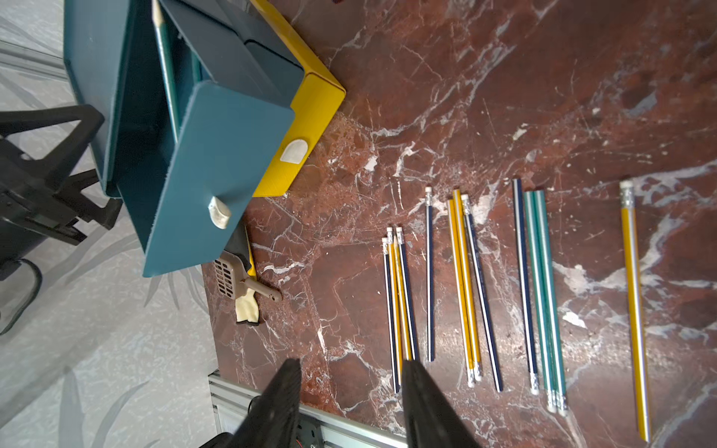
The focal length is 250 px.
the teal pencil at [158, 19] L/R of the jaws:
Left.
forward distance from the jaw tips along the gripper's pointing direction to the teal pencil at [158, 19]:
144 millimeters.
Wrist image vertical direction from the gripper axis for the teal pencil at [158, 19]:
Up.
